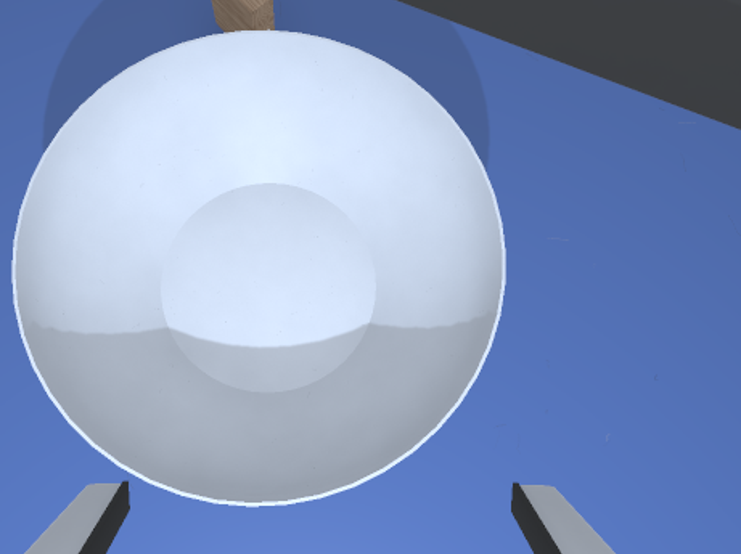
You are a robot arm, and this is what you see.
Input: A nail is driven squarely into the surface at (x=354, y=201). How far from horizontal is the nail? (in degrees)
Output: Approx. 49 deg
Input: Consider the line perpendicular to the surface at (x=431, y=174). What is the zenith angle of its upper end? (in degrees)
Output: Approx. 60 deg
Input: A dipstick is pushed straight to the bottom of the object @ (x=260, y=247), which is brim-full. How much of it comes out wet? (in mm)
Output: Approx. 78 millimeters
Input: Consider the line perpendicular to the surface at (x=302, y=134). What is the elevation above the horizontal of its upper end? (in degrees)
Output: Approx. 42 deg
